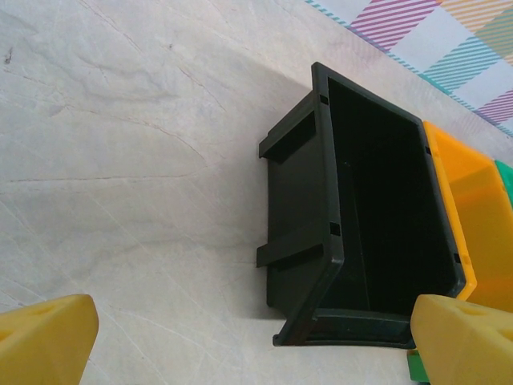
Exercise: find the lateral displacement from the fingertips to the black plastic bin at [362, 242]. Tell me briefly. Probably 9.7 cm to the right.
Along the approach axis only, how far from the fingertips to the black plastic bin? Tell me briefly. Roughly 16.2 cm ahead of the tips.
